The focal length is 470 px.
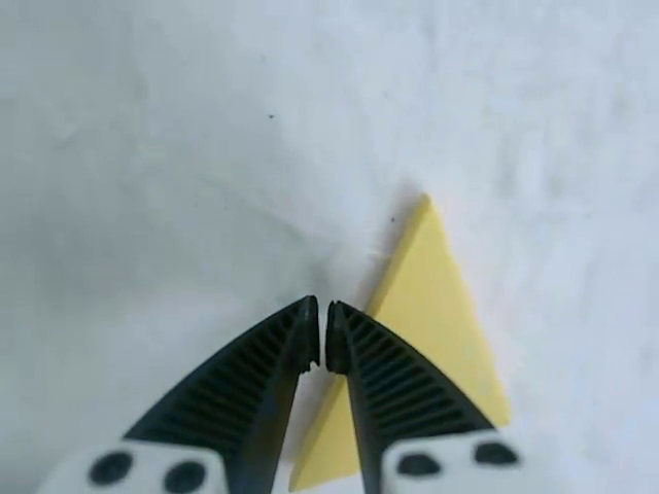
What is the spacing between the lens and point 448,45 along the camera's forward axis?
111 millimetres

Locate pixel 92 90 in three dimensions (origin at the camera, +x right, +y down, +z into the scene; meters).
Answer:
(-0.057, -0.037, 0.116)

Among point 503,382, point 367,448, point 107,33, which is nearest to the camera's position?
point 367,448

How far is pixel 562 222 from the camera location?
0.409 ft

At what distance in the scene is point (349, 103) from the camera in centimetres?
11.5

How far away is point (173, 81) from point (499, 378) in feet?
0.402

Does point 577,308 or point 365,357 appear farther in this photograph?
point 577,308

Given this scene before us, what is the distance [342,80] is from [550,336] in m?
0.092

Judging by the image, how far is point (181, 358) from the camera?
0.140 metres

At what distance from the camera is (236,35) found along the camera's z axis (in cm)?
11.1

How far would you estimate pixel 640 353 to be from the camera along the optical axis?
0.137 metres

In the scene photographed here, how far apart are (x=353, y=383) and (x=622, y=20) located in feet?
0.340

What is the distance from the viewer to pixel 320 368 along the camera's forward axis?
0.135m

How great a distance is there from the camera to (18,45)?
4.43 inches

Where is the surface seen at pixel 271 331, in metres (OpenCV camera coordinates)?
(-0.013, 0.022, 0.113)

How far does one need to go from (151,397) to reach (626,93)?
0.155m

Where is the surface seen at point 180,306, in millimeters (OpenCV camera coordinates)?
(-41, 19, 134)

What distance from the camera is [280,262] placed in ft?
0.425

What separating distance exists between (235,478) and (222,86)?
8.6 centimetres

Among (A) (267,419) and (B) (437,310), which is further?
(B) (437,310)

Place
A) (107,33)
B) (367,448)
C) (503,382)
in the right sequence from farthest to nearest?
1. (503,382)
2. (107,33)
3. (367,448)

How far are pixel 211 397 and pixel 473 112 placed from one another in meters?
0.089
